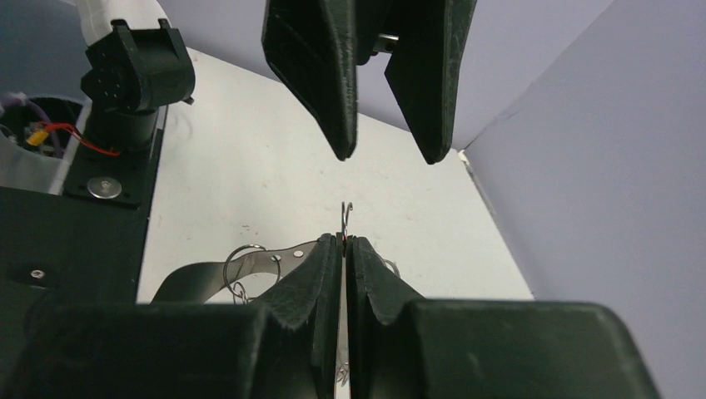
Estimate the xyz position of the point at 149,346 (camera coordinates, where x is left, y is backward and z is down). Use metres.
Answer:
(0.017, -0.031, 0.013)

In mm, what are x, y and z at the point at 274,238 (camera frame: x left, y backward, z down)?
(98, -466, 51)

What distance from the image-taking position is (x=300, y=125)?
659 mm

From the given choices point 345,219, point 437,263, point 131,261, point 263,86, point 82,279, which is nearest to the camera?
point 82,279

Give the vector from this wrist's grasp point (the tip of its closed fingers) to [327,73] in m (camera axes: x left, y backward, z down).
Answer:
(0.006, 0.001, -0.070)

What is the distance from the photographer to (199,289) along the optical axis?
0.373m

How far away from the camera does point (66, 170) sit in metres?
0.372

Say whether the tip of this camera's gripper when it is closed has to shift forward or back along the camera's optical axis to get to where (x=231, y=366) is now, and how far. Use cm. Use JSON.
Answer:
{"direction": "back", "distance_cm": 11.7}

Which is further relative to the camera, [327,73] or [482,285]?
[482,285]

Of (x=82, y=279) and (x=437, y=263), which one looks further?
(x=437, y=263)

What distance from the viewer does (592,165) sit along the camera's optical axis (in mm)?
716

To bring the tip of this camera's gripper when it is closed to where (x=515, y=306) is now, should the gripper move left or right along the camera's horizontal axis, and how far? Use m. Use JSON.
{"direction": "right", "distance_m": 0.018}

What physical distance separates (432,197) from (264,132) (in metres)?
0.368

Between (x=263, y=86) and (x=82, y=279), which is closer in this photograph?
(x=82, y=279)

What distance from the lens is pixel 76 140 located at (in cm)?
39.2

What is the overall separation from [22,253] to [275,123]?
0.393m

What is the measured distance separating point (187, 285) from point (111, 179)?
5.68 inches

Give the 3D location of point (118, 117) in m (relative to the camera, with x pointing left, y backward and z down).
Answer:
(0.246, -0.380, -0.087)

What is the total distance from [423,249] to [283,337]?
60.1 centimetres

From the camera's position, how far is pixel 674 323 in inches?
22.39

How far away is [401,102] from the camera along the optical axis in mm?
184

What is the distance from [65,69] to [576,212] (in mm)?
887

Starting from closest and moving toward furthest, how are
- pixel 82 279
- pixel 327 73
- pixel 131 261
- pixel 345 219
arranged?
pixel 327 73
pixel 82 279
pixel 131 261
pixel 345 219

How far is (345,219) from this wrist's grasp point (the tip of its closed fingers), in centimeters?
39.6

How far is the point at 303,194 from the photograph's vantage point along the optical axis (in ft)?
1.801

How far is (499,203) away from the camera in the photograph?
89.0cm
